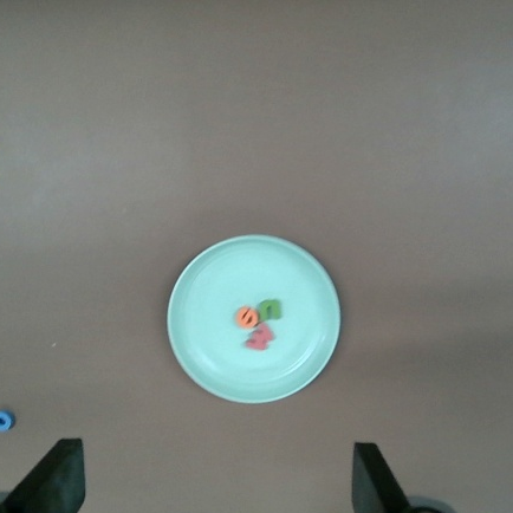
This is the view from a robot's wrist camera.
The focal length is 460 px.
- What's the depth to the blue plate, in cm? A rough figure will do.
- Maybe 54 cm.
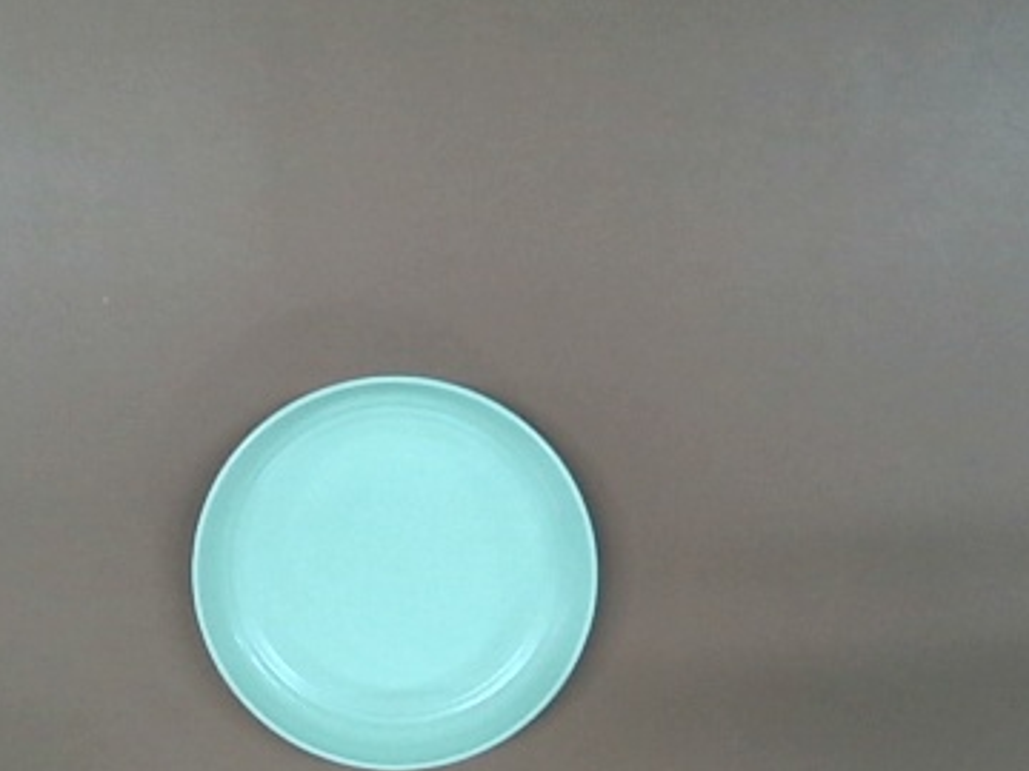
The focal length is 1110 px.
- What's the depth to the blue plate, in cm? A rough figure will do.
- Maybe 56 cm.
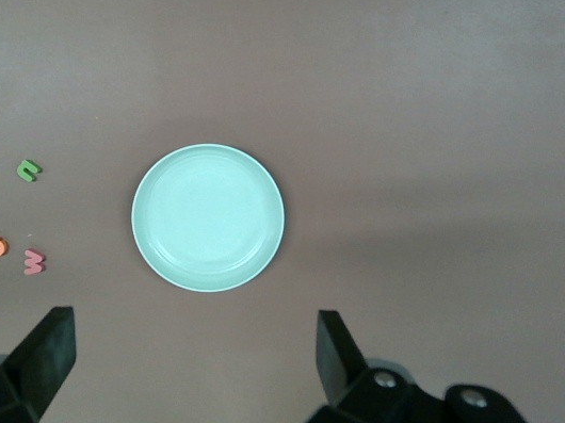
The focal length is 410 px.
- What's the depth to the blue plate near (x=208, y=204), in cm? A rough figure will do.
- Maybe 56 cm.
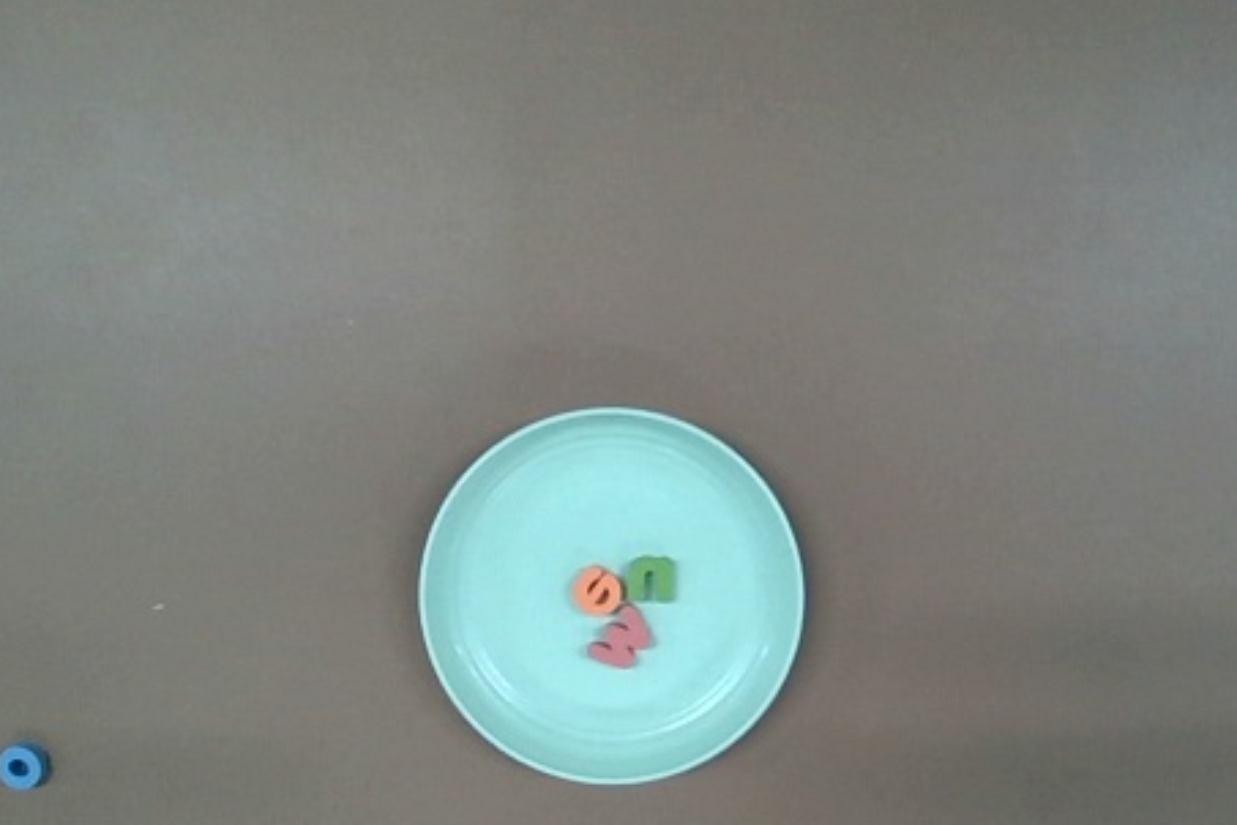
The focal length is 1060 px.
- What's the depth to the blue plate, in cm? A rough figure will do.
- Maybe 56 cm.
